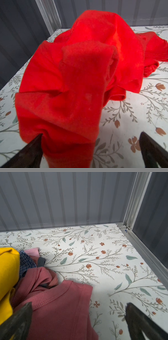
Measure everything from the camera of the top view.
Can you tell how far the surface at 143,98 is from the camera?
Approx. 15.1 centimeters.
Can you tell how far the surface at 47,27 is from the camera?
Approx. 40.6 centimeters.
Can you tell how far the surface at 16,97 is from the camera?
Approx. 12.3 centimeters.
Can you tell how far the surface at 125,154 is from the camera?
Approx. 11.4 centimeters.
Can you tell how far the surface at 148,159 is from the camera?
Approx. 7.6 centimeters.
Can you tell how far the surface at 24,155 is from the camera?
Approx. 7.2 centimeters.
